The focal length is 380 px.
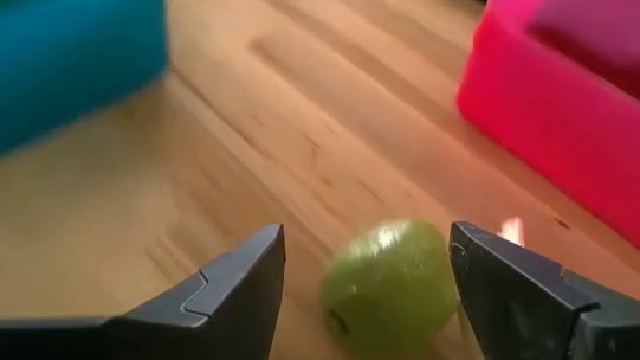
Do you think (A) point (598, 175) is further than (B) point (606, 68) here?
No

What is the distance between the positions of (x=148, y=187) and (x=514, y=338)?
162 mm

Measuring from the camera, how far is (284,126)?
0.210m

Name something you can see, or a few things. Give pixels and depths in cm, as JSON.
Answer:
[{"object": "green fruit", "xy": [388, 287], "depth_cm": 13.2}]

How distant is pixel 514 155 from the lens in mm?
216

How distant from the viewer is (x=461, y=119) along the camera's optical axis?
0.227 metres

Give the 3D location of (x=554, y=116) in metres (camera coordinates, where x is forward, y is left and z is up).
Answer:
(0.182, -0.116, 0.031)

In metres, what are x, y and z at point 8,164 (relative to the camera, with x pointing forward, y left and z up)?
(0.180, 0.142, 0.007)

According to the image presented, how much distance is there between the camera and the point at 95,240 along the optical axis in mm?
166

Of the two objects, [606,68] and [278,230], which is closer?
[278,230]

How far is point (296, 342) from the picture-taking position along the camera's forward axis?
15.2cm

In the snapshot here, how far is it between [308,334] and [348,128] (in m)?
0.110

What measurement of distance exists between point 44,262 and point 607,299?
187 mm

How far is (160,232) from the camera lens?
17.1 centimetres

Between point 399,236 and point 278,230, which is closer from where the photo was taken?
point 278,230

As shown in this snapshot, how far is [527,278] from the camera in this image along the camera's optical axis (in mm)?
69

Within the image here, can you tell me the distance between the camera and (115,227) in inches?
6.68

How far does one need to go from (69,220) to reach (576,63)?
0.322m
